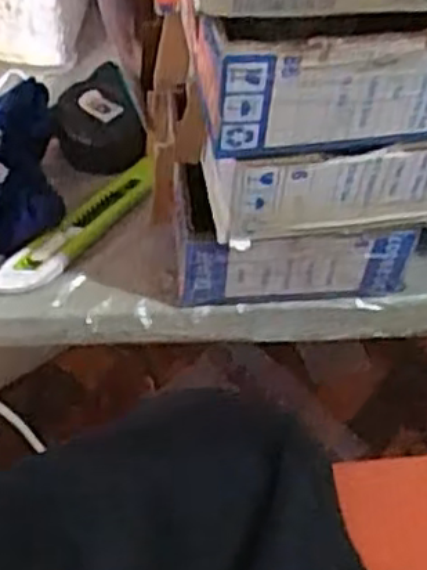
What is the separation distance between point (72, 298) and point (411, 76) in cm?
28.1

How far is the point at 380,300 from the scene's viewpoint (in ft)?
2.062

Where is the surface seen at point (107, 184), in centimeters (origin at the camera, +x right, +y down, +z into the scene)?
(-8.0, -7.6, 67.2)

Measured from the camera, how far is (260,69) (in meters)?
0.424

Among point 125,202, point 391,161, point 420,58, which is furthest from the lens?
point 125,202

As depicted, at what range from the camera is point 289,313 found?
62.6 centimetres

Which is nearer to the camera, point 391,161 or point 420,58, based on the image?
point 420,58

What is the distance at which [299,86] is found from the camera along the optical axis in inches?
17.21

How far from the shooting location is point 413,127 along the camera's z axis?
480mm

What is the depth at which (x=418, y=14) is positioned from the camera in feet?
1.420

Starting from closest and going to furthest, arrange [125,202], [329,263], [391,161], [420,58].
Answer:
1. [420,58]
2. [391,161]
3. [329,263]
4. [125,202]

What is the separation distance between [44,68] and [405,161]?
363 mm

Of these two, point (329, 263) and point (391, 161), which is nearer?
point (391, 161)

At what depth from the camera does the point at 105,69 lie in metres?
0.704

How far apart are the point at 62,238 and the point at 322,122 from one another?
0.784ft

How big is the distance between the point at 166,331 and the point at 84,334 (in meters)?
0.058

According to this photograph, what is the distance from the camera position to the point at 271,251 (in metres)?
0.562

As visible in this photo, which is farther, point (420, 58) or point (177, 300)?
point (177, 300)

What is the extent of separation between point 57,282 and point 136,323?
0.061 m

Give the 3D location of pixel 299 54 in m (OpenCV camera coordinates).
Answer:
(0.040, -0.108, 0.419)

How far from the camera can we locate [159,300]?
2.029 ft

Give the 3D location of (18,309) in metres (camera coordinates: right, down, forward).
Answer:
(-0.134, 0.017, 0.608)

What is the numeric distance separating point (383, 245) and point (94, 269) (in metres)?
0.201
